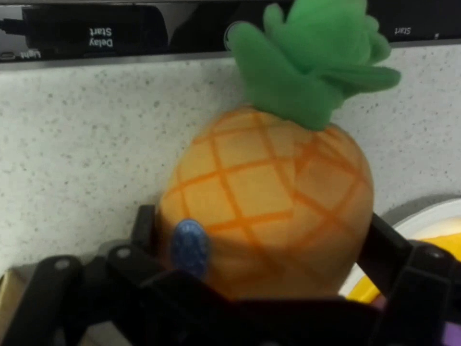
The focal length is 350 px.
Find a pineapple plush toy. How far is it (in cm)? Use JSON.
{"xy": [266, 203], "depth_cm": 12.1}
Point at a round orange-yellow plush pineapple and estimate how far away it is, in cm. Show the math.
Pixel: (271, 184)
Endpoints: (167, 186), (367, 230)
Span in the image = √((367 − 167)² + (230 − 186)²) = 205 px
Real span ≈ 7.8 cm
Distance = focal length × real span / span in the image = 350 × 7.8 / 205 = 13.3 cm
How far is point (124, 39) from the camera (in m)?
0.197
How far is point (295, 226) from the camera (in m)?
0.117
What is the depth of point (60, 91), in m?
0.149
